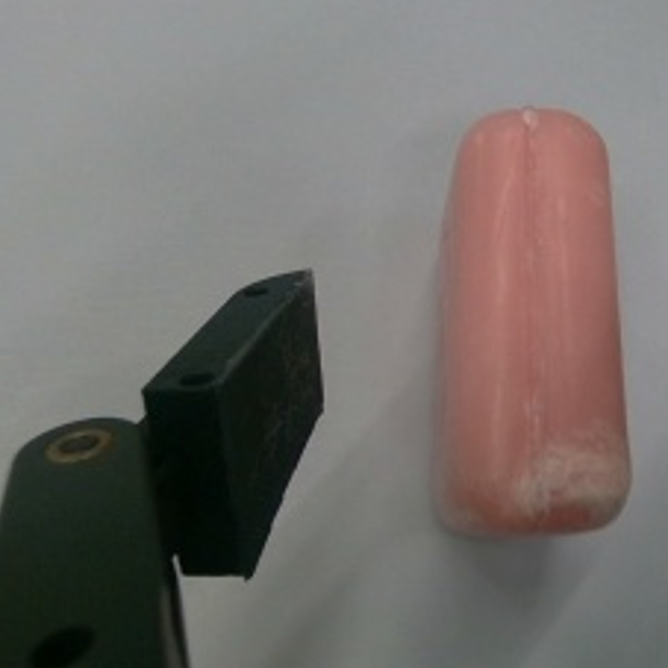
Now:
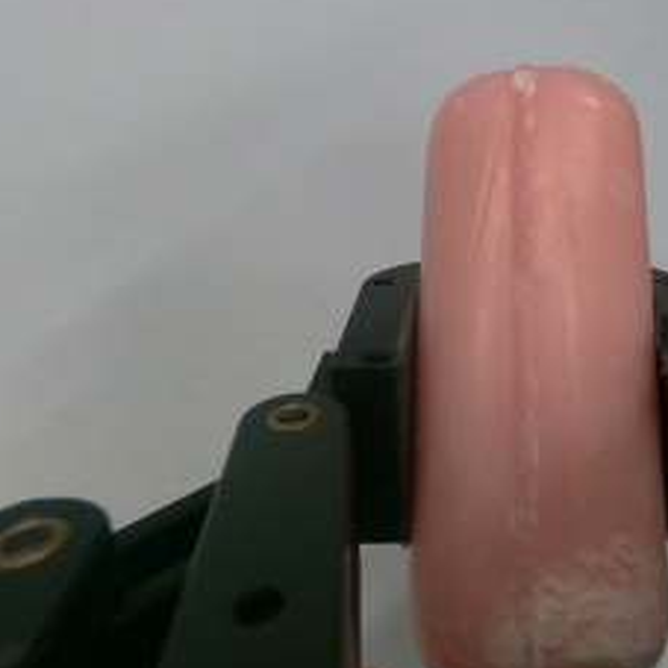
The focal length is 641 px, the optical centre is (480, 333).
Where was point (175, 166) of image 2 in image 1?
out of view
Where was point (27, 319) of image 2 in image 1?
out of view
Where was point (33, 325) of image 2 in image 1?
out of view
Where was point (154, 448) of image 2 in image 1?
out of view
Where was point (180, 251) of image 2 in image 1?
out of view
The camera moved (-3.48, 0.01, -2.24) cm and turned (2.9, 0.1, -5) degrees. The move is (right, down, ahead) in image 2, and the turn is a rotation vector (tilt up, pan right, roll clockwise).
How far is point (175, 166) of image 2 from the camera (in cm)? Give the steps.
Match in image 1: out of view, so can't triangulate
Estimated depth ≈ 18.3 cm
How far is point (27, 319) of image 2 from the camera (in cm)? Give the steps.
Match in image 1: out of view, so can't triangulate
Estimated depth ≈ 16.2 cm
